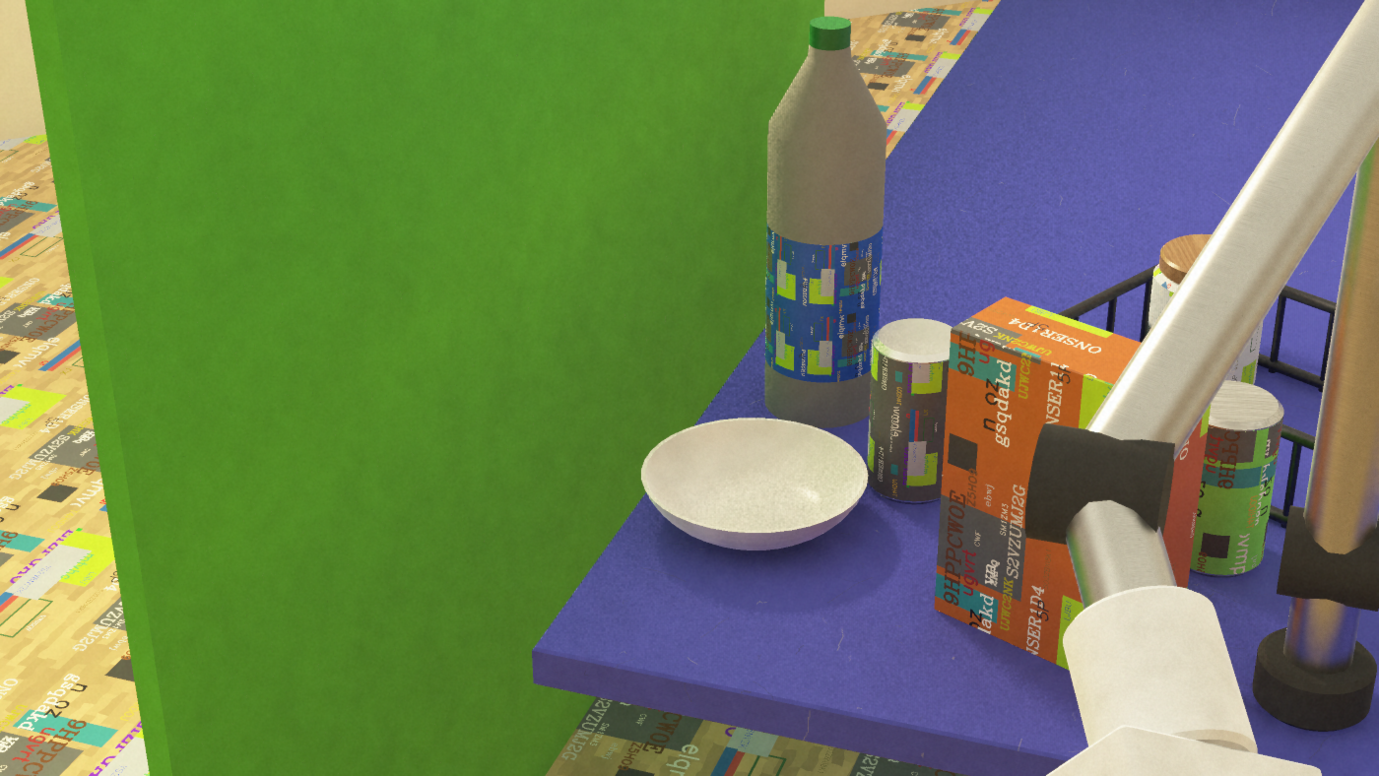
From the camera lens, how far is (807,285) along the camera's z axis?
1.56 m

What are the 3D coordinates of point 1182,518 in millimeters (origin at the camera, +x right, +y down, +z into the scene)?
(302, 80, 1279)

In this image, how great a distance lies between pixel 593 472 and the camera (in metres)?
2.28

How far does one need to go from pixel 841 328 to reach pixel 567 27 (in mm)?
580

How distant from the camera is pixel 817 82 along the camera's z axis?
150.6cm

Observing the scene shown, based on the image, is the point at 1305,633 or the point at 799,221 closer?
the point at 1305,633

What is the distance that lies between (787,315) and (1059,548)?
356mm

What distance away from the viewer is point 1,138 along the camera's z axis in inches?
156.27

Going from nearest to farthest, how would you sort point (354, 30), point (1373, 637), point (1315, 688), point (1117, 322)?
point (1315, 688), point (1373, 637), point (354, 30), point (1117, 322)

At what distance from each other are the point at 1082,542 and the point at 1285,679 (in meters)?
0.40

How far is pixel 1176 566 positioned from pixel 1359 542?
0.12m

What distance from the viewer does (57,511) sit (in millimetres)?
2775

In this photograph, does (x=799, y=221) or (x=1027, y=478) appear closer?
(x=1027, y=478)

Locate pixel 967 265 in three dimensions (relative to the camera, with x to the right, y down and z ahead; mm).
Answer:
(251, -110, 1877)

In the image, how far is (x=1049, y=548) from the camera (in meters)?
1.30

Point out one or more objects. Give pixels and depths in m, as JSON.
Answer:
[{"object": "can", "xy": [908, 410], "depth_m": 1.472}, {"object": "bottle", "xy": [823, 236], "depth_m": 1.537}]

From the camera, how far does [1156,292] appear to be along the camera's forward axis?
1632 mm

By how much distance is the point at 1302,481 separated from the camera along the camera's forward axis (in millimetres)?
1539
